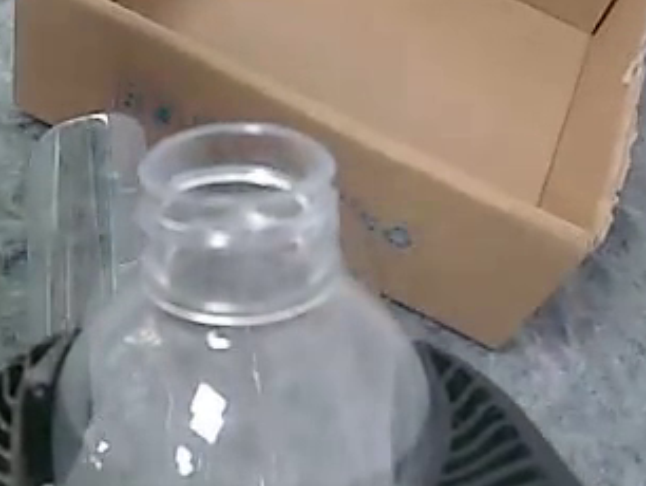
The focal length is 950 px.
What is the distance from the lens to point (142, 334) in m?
0.108

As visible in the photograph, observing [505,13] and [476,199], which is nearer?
[476,199]

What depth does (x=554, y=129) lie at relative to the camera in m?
0.304

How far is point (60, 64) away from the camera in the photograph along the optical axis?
0.770ft

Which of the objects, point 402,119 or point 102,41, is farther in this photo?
point 402,119

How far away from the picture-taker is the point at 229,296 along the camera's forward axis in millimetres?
106

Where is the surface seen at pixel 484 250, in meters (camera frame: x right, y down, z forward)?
(0.037, 0.001, 0.225)

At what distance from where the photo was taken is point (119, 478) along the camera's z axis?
0.106 m

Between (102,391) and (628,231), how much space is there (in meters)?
0.215

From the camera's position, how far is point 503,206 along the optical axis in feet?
0.701

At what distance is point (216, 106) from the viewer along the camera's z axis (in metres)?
0.224

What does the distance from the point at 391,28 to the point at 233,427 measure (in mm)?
228

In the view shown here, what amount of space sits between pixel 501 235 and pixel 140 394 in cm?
12.9

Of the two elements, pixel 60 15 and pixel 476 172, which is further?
pixel 476 172

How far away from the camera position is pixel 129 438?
106 mm

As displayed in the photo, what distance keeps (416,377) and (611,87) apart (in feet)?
0.585

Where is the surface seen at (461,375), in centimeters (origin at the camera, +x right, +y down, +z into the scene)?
(1.6, 1.6, 11.8)
